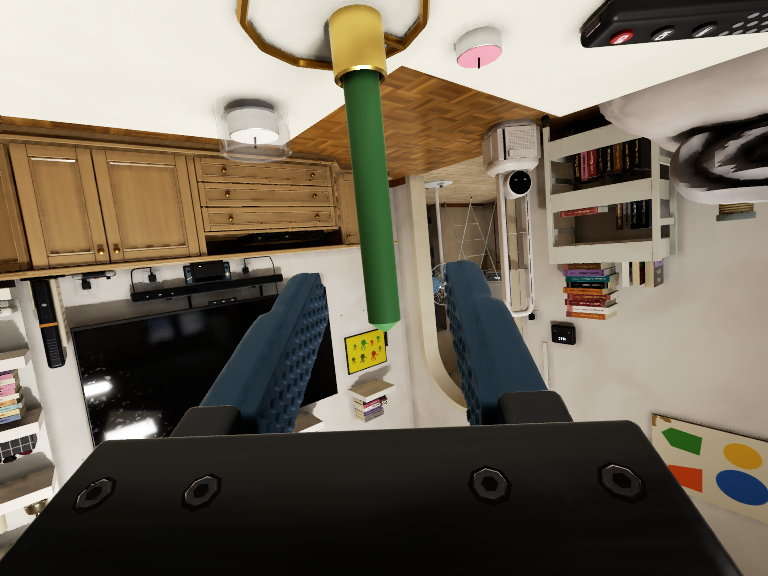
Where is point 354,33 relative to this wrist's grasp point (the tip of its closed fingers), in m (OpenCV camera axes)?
(-0.015, -0.126, 0.056)

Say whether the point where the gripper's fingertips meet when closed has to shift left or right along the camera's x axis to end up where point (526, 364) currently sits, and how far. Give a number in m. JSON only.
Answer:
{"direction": "right", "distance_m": 0.027}

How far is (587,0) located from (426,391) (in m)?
3.163

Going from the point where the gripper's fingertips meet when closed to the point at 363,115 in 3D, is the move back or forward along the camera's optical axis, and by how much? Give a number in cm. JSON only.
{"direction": "forward", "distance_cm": 6.5}

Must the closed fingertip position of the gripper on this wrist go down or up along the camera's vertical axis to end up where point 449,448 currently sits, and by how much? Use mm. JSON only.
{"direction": "down", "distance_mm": 20}

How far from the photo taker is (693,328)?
67.36 inches

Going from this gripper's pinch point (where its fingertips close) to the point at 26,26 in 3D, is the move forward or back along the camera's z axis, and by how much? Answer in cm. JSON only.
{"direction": "forward", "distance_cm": 4.8}

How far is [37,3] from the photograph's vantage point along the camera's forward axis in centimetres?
15.6

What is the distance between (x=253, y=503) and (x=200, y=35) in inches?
8.99

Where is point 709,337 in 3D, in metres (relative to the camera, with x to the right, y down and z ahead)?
(1.504, 0.229, 1.671)

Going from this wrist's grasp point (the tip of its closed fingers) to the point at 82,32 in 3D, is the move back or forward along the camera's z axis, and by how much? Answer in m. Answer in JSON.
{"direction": "forward", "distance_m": 0.056}

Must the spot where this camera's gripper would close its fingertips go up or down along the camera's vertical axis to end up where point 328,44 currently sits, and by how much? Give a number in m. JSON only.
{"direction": "up", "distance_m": 0.141}

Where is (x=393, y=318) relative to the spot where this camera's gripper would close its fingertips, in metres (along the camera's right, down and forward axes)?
(0.005, 0.016, 0.079)

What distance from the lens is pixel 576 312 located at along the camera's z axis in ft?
6.037

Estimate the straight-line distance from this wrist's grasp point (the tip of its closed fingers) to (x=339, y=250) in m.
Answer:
2.757

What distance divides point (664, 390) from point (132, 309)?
112.13 inches

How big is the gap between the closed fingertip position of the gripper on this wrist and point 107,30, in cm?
19.4

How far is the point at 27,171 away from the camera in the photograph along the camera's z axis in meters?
1.340

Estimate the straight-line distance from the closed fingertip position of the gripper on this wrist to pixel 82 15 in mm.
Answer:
192

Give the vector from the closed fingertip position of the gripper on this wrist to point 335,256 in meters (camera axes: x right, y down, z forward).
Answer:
(-0.378, -0.246, 2.697)
